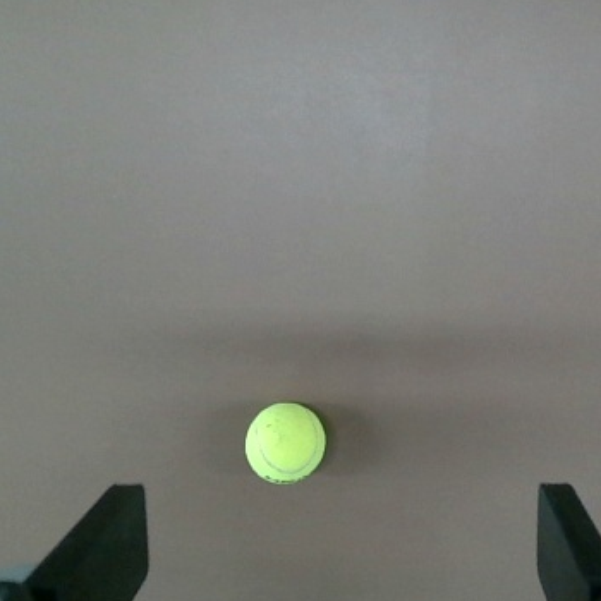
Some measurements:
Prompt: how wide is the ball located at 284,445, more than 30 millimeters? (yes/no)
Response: Yes

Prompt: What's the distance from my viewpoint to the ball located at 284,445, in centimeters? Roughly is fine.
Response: 53 centimeters

